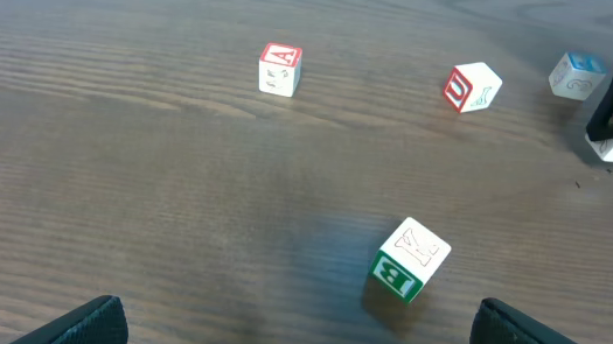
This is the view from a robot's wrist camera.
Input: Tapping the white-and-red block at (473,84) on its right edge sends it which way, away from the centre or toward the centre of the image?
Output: Toward the centre.
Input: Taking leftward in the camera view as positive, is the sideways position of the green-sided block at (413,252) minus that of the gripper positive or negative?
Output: Negative.
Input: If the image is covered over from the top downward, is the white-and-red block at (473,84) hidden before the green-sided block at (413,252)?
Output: Yes.
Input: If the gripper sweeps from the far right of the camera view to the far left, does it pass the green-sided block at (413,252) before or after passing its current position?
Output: Before.
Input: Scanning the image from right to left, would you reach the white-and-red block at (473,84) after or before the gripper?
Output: Before.
